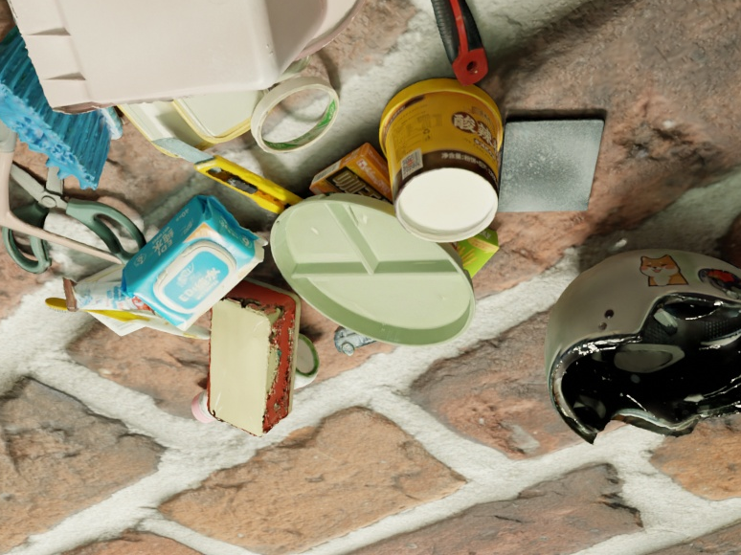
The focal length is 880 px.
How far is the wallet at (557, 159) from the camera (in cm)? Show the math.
Edge pixels: (501, 164), (596, 164)
Actual size ≈ 9.6 cm
Apparent size = 596 − 501 = 95 px
Depth = focal length × actual size ÷ apparent size = 880 × 9.6 ÷ 95 = 88.9 cm
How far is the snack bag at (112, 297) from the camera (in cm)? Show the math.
Edge pixels: (66, 307), (150, 308)
Actual size ≈ 9.3 cm
Apparent size = √((150 − 66)² + (308 − 307)²) = 84 px
Depth = focal length × actual size ÷ apparent size = 880 × 9.3 ÷ 84 = 97.4 cm
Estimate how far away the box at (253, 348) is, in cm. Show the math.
Edge pixels: (258, 282), (248, 433)
Actual size ≈ 17.2 cm
Apparent size = √((258 − 248)² + (433 − 282)²) = 151 px
Depth = focal length × actual size ÷ apparent size = 880 × 17.2 ÷ 151 = 100.2 cm
